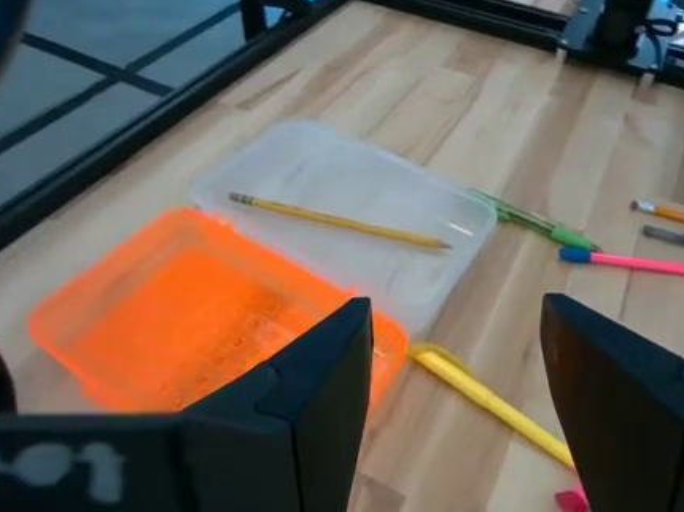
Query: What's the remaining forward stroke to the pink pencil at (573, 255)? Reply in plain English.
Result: Depth-wise, along the approach, the pink pencil at (573, 255) lies in front of the fingers by 0.291 metres.
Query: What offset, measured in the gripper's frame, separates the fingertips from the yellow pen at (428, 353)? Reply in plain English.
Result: For the tool tip to get to the yellow pen at (428, 353), move it 0.002 metres to the left, 0.142 metres down and 0.203 metres forward.
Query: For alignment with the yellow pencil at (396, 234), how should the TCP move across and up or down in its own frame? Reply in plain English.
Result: The in-plane displacement from the gripper axis to the yellow pencil at (396, 234) amounts to 0.027 metres to the left and 0.091 metres down.
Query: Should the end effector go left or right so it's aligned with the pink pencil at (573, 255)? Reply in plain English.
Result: The lateral correction needed for the pink pencil at (573, 255) is to the right.
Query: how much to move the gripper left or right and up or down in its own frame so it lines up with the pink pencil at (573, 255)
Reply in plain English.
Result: To line the gripper up with the pink pencil at (573, 255) in its own frame, it should move 0.117 metres to the right and 0.106 metres down.
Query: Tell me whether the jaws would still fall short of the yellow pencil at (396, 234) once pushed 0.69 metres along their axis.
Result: no
